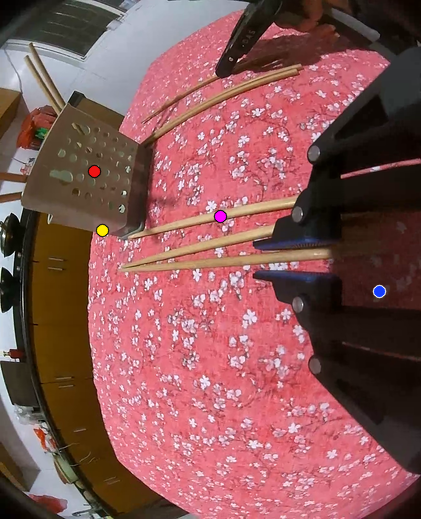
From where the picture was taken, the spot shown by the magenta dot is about 15 cm away.
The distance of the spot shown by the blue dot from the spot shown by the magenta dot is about 12 cm.
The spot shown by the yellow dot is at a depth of 21 cm.
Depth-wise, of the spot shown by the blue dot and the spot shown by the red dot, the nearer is the spot shown by the blue dot.
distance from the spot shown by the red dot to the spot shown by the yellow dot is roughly 7 cm
